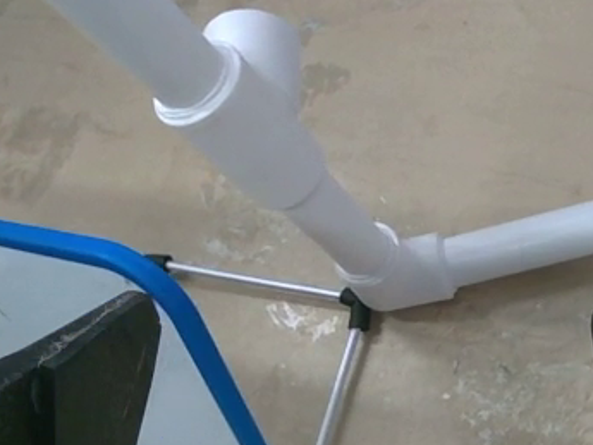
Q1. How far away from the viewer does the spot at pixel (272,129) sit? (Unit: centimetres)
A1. 25.6 cm

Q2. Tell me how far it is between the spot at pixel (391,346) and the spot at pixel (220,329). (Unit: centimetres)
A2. 10.4 cm

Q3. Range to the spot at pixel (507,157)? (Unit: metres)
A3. 0.397 m

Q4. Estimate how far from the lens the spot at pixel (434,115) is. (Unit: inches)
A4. 17.0 in

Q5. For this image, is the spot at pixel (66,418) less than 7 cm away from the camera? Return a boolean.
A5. false

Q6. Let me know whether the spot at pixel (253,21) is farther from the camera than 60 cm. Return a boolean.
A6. false

